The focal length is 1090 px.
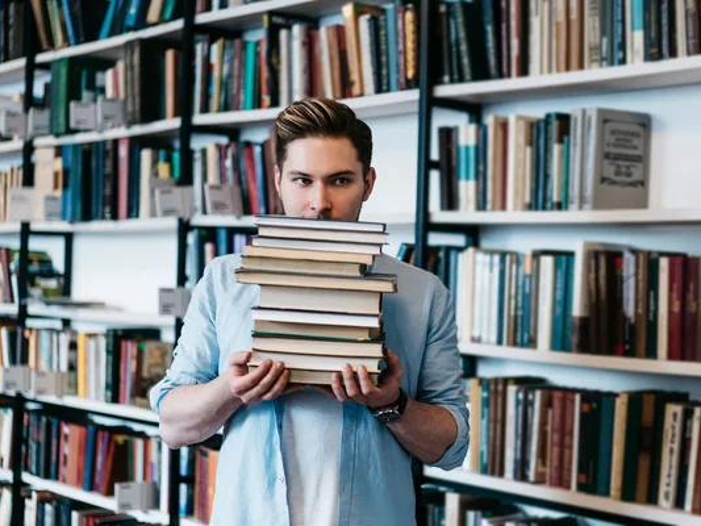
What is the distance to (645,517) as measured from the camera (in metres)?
2.47

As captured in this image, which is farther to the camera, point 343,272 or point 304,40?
point 304,40

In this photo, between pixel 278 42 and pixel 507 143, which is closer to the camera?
pixel 507 143

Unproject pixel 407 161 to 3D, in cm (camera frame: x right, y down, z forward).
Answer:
(18, -32, 343)

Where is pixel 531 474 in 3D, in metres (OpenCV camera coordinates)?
(0.45, 0.52, 2.71)

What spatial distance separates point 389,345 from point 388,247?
1642 millimetres

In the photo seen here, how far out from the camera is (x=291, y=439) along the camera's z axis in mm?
1628

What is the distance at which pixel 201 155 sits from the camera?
3773 millimetres

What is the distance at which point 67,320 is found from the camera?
467cm

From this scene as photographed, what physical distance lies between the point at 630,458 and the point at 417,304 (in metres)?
1.03

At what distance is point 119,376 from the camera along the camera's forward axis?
158 inches

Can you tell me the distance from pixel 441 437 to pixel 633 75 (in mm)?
1206

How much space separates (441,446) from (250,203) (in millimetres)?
2010

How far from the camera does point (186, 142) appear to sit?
373 centimetres

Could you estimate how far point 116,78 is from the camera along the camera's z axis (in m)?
4.13

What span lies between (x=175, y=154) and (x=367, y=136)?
2269 millimetres

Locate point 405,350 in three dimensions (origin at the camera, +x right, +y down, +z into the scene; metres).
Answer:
(0.09, 0.14, 1.72)

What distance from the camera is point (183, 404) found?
1648mm

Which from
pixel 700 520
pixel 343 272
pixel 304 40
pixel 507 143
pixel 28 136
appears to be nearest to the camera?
pixel 343 272

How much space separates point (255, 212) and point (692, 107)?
1472 millimetres

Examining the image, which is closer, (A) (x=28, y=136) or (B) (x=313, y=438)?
(B) (x=313, y=438)

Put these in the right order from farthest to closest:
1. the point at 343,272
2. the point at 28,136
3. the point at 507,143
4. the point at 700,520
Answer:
the point at 28,136 > the point at 507,143 > the point at 700,520 > the point at 343,272

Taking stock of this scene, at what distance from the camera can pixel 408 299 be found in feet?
5.69
